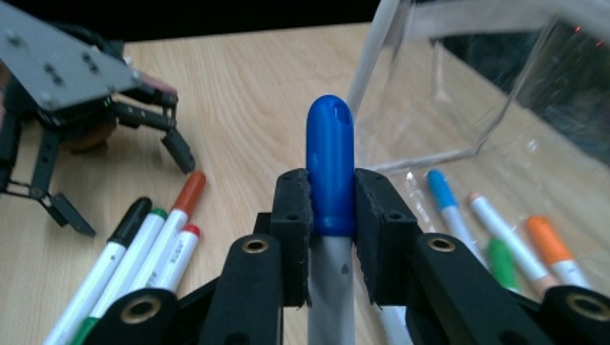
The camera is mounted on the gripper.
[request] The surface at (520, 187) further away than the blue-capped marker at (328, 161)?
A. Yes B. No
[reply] A
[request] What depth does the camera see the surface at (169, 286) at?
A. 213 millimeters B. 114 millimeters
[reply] A
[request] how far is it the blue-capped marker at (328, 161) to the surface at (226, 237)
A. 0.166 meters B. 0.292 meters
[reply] A
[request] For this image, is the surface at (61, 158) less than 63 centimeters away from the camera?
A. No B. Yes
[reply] B
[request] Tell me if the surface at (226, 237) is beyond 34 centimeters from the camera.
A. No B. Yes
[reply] A
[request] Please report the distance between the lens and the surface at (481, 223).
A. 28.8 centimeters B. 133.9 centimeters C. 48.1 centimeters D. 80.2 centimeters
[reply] A
